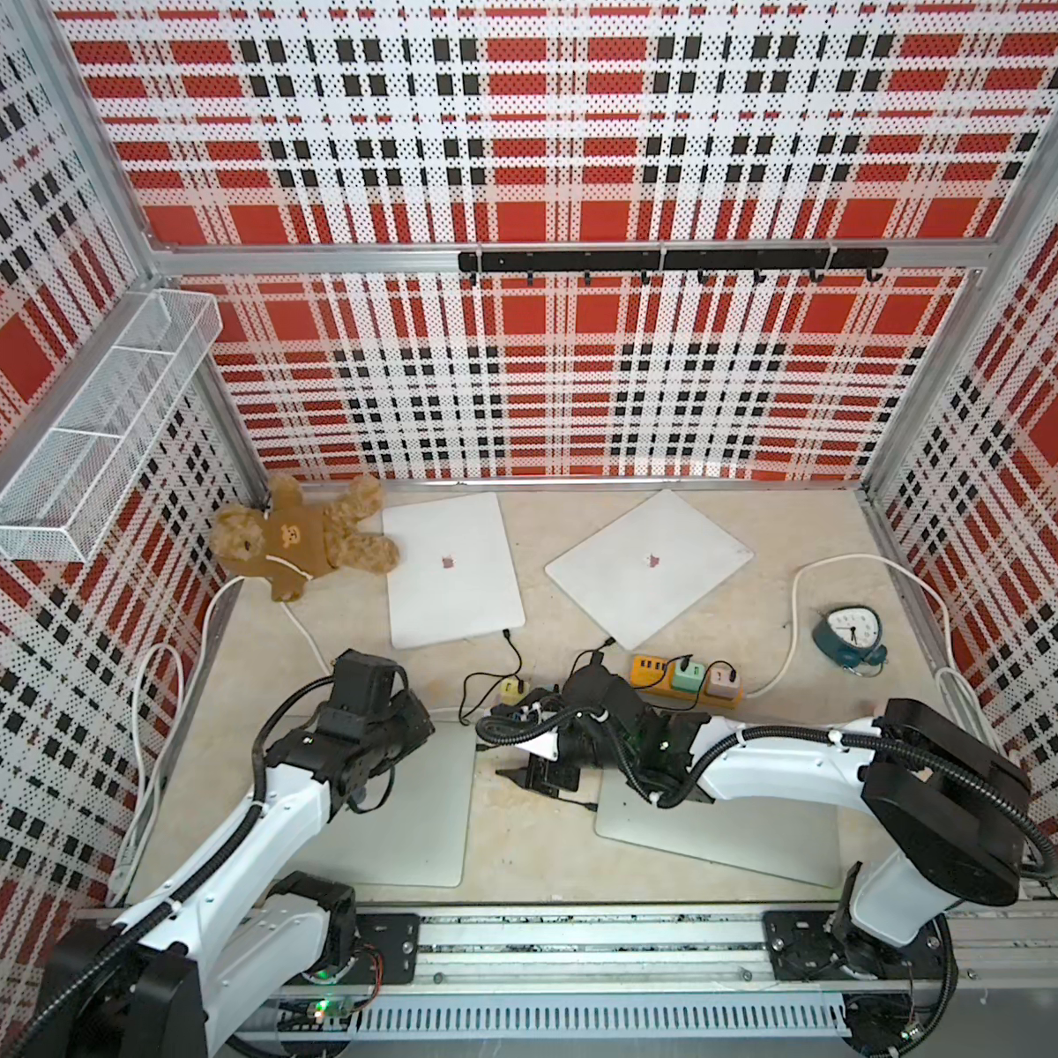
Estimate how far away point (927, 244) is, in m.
0.904
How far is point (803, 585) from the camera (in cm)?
107.8
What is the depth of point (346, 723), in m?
0.659
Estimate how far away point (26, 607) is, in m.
0.709
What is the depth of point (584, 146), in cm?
82.0
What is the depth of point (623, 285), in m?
0.972
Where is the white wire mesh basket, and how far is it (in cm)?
(60, 503), 69.5 cm
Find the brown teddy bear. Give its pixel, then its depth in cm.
(289, 540), 104.7 cm
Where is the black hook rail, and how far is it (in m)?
(588, 263), 0.897 m
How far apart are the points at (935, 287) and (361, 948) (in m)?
1.191
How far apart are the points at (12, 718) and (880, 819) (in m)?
0.843
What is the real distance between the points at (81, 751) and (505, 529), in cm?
67.8
